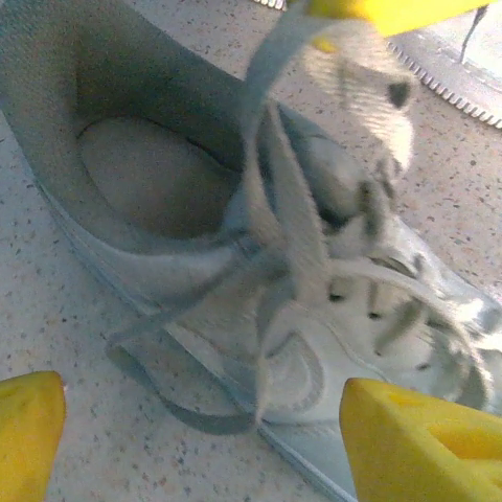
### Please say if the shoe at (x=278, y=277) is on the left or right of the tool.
It's right for the shoe at (x=278, y=277).

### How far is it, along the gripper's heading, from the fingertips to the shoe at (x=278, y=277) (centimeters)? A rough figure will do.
Approx. 2 cm.

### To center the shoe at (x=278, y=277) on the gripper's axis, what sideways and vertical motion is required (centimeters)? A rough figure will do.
The gripper should go 2 cm to the right and 2 cm up.

